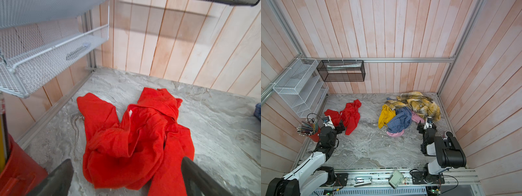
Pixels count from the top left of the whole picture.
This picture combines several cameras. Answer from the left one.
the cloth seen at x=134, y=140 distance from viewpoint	235 millimeters
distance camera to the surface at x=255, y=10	358 millimeters
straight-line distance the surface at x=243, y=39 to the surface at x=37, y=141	688 millimeters
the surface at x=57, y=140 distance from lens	250 millimeters
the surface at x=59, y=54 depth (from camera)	229 millimeters
